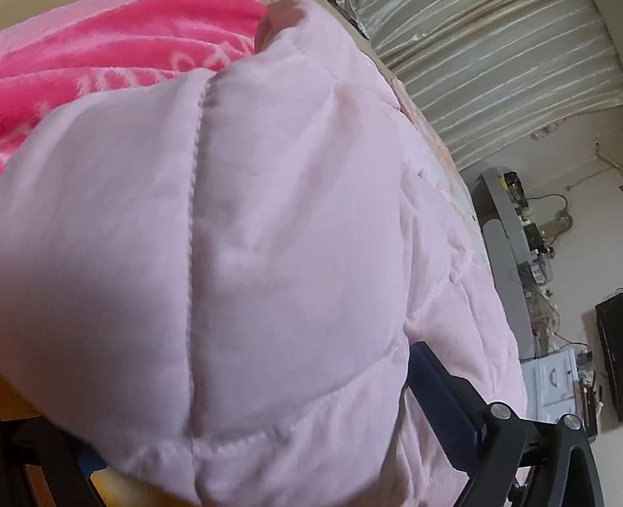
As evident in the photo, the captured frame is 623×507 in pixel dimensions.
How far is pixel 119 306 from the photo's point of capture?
49mm

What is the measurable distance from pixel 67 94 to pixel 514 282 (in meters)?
2.105

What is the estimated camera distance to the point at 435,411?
0.271ft

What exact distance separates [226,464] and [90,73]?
0.649 ft

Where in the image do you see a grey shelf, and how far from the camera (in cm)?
[504, 246], 185.1 cm

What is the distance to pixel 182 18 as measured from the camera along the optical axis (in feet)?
0.708

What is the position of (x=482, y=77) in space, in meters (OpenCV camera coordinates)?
(1.439, -1.429, 1.886)

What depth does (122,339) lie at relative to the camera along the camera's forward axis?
0.049 m

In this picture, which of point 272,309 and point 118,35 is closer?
point 272,309

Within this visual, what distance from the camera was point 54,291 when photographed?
0.143 feet

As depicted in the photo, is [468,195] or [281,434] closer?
[281,434]

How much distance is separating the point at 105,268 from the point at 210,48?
0.253 m

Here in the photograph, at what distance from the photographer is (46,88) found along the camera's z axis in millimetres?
94

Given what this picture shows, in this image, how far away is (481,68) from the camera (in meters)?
1.830

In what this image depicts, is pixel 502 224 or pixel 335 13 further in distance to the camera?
pixel 502 224

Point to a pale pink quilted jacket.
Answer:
[229, 195]

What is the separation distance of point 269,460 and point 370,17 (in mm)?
2671

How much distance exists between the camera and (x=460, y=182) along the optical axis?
4.437 ft

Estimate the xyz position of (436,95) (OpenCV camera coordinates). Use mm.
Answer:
(1075, -1309, 2130)
